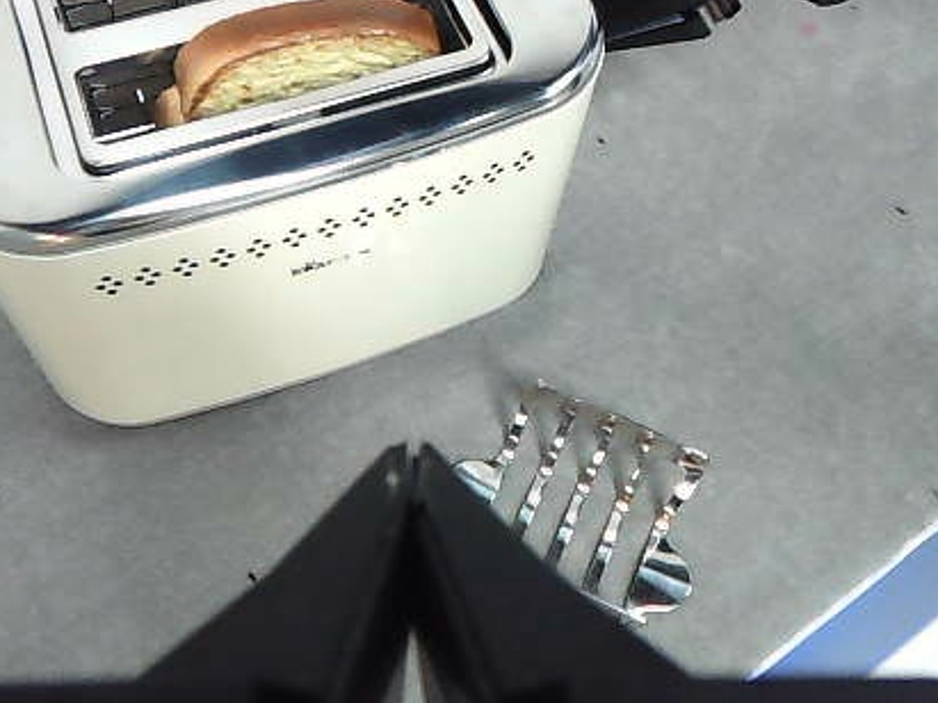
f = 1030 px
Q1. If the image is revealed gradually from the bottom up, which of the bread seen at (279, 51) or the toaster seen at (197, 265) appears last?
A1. the bread

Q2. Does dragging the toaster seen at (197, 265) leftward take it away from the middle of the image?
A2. yes

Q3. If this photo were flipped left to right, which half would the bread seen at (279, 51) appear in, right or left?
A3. right

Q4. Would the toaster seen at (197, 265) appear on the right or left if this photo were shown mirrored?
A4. right

